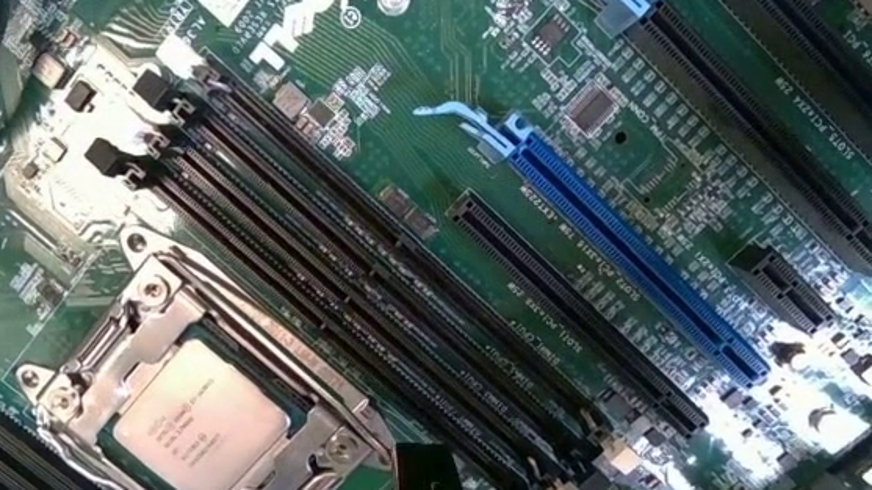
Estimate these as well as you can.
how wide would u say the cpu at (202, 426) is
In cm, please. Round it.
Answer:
Roughly 4 centimetres.
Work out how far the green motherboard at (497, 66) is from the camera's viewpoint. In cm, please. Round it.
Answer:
Roughly 15 centimetres.
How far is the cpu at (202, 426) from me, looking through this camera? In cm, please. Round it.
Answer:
Roughly 18 centimetres.
